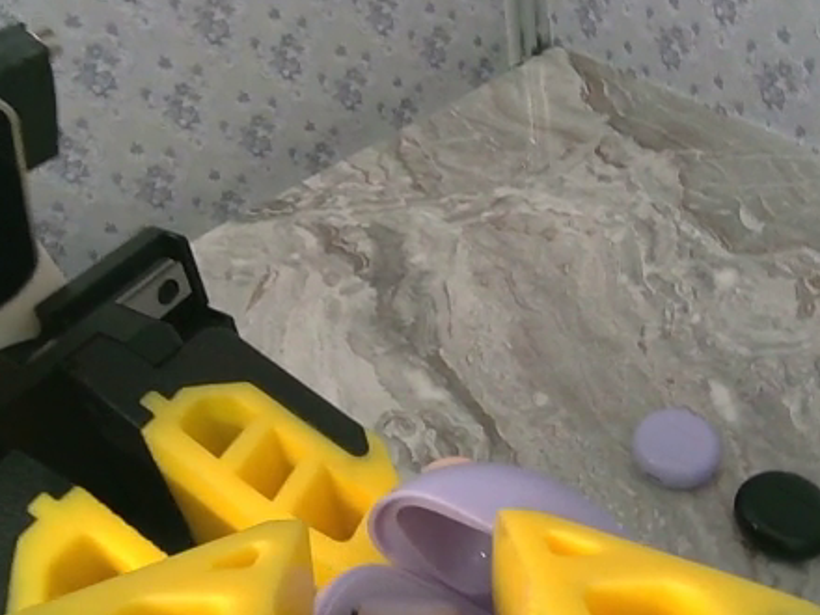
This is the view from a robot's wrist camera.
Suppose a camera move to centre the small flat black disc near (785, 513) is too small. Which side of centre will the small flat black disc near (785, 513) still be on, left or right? Right
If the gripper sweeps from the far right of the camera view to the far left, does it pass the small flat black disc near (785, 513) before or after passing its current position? Before
